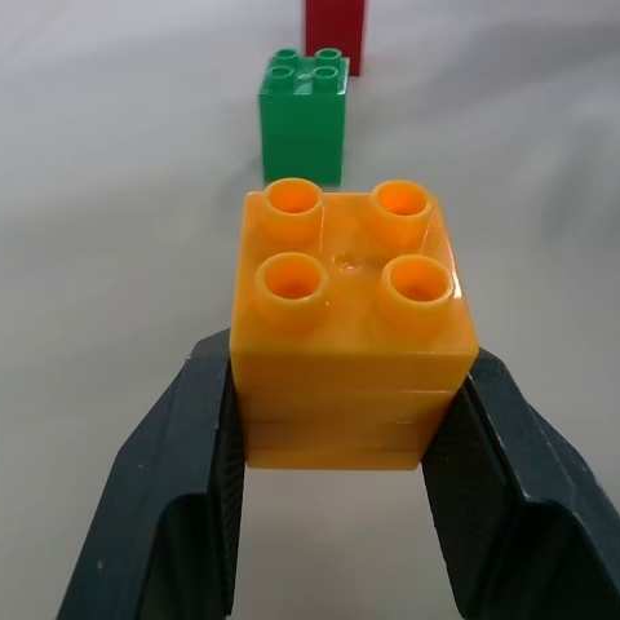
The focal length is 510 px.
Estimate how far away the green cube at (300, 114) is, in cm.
20.0
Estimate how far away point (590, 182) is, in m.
0.202
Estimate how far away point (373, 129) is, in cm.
23.7
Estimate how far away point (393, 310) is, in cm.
6.9
